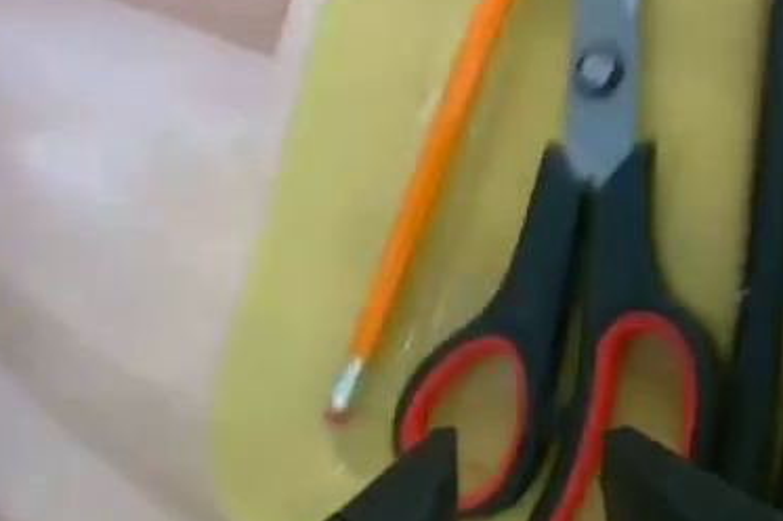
Between the orange pencil near (431, 181) and the red-handled scissors near (578, 370), which lies closer to the gripper fingers?
(A) the orange pencil
(B) the red-handled scissors
B
